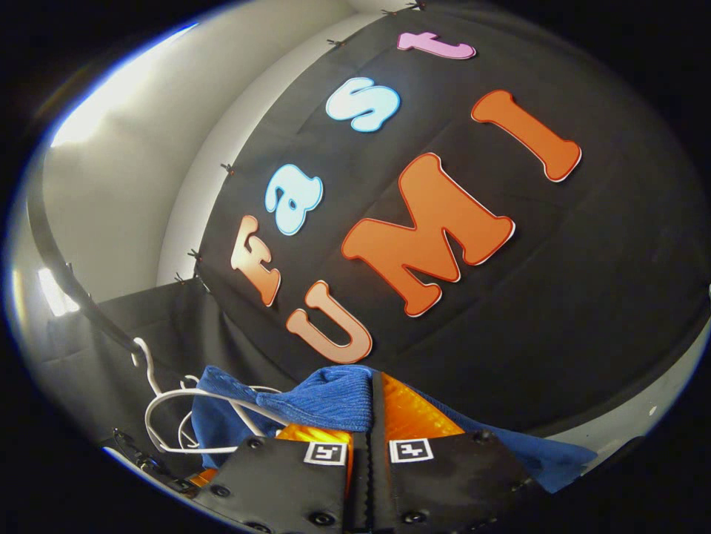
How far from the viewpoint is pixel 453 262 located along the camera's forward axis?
533 mm

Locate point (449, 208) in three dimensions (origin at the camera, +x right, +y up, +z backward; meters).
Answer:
(0.221, 0.157, -0.511)

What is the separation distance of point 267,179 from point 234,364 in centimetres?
91.3

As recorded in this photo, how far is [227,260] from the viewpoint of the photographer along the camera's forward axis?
0.93 metres

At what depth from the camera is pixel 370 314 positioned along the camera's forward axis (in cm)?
66.3

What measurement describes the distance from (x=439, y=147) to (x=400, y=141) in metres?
0.11

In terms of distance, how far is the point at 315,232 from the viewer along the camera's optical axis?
703mm

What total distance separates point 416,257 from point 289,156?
58.2 cm

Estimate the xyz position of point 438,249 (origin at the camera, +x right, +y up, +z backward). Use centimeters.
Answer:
(19.8, 4.8, -54.4)

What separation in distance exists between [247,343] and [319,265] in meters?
0.56

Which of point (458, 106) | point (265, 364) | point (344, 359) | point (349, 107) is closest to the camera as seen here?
point (458, 106)

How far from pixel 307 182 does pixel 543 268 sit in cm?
71.9

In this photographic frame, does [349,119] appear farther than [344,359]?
No

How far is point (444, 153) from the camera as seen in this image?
48.3cm

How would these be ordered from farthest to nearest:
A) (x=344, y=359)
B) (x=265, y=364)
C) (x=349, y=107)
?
(x=265, y=364), (x=344, y=359), (x=349, y=107)

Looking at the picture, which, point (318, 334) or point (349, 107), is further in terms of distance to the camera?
point (318, 334)

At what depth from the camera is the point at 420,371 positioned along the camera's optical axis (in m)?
0.63

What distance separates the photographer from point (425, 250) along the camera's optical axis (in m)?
0.56

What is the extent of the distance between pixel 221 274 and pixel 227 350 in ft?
1.32

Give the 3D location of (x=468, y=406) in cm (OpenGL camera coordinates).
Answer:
(36.2, -50.9, -57.8)

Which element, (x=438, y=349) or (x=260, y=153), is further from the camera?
(x=260, y=153)

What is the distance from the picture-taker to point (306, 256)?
2.396 feet

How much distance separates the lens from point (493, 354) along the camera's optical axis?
53.3cm
